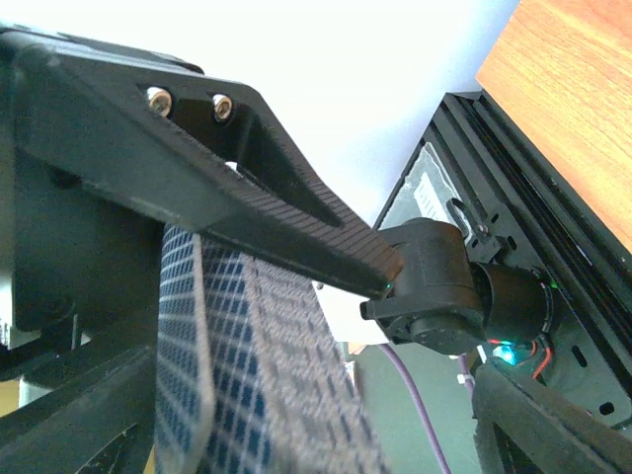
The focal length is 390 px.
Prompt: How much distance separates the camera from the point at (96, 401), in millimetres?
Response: Looks like 67 millimetres.

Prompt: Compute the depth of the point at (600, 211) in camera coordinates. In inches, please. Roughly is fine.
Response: Estimated at 11 inches.

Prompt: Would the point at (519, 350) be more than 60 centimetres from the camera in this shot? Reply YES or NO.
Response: NO

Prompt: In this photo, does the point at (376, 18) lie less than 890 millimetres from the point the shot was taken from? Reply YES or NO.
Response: YES

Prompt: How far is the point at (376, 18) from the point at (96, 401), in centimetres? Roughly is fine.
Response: It's about 47 centimetres.

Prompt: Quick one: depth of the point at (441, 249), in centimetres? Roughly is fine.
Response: I'd say 26 centimetres.

